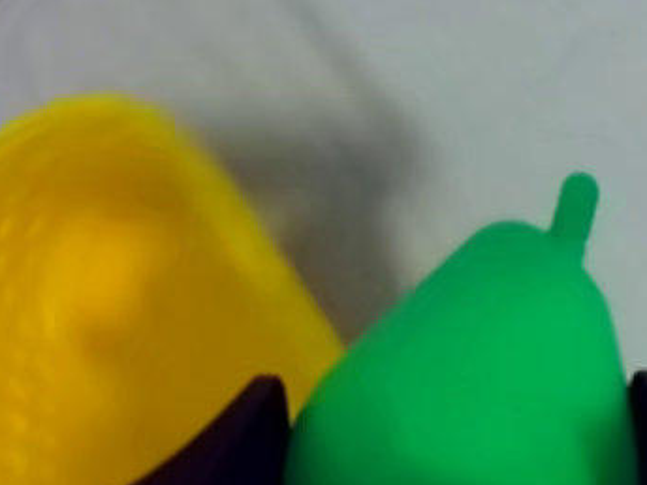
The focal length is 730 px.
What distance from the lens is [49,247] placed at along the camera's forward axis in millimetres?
343

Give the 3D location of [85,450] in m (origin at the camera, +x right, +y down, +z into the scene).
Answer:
(-0.124, 0.104, 0.348)

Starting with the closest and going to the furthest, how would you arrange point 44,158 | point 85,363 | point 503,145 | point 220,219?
point 220,219
point 44,158
point 503,145
point 85,363

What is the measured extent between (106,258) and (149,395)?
0.069m

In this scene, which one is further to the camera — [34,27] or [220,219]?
[34,27]

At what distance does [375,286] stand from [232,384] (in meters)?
0.081

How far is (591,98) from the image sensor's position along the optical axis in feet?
0.985

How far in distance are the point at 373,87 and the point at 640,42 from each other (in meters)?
0.122

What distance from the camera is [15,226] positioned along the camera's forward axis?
12.54 inches

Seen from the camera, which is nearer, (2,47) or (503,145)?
(503,145)

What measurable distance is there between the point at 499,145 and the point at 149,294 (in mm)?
175

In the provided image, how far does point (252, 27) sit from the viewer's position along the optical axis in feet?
1.093

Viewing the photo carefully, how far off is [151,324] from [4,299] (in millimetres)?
79

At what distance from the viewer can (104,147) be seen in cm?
27.2

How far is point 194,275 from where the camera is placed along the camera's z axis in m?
0.331

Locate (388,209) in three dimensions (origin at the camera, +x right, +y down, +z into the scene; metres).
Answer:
(0.029, -0.015, 0.328)

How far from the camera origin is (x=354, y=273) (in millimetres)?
335

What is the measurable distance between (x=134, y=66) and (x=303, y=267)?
0.439ft

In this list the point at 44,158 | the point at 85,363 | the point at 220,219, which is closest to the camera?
the point at 220,219

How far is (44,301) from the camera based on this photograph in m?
0.350

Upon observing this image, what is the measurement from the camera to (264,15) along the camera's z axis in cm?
33.1

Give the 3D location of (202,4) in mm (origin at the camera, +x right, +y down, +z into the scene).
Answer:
(-62, -115, 339)

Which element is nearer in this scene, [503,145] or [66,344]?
[503,145]
